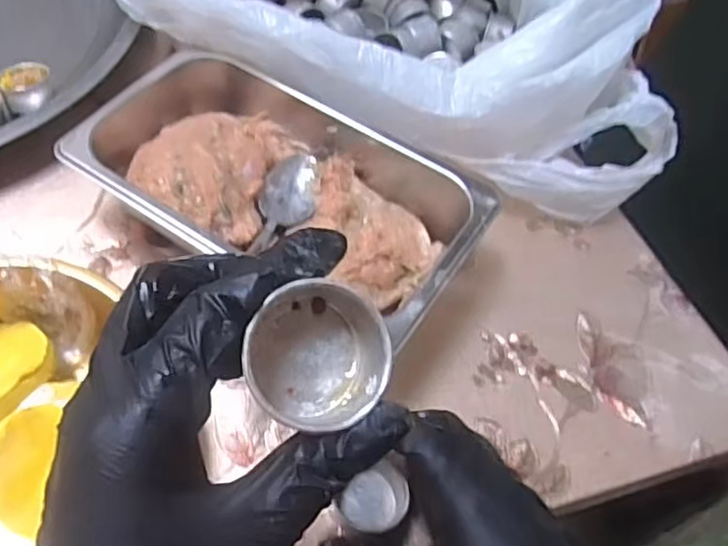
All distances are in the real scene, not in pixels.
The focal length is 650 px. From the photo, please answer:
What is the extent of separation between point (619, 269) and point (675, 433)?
0.13m

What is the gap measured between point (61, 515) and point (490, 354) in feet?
1.08

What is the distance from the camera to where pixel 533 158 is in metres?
0.53

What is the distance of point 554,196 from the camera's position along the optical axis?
513 millimetres

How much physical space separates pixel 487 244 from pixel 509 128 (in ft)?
0.28

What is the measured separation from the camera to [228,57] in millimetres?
484

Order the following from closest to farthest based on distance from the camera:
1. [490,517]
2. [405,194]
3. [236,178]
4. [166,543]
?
1. [166,543]
2. [490,517]
3. [236,178]
4. [405,194]

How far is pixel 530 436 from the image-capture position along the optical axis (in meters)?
0.42

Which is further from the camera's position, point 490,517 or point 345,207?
point 345,207

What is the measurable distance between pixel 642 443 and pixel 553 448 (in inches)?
2.34

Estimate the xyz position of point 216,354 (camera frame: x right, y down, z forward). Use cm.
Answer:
(-4.2, 2.3, 17.5)

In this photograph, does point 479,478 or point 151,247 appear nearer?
point 479,478

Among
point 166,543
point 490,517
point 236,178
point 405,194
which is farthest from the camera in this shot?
point 405,194

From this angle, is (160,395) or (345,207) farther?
(345,207)

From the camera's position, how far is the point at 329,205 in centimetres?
44.7

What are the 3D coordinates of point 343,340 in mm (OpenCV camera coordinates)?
(-8, 23, 214)

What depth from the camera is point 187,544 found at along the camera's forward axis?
16.7cm

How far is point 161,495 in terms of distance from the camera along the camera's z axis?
0.17 m

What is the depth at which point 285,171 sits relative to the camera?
470 mm

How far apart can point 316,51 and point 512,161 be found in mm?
165

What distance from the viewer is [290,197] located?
46.3 centimetres

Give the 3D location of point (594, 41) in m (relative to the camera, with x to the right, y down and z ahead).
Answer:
(0.156, -0.161, 0.503)

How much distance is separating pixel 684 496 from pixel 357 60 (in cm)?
41.5
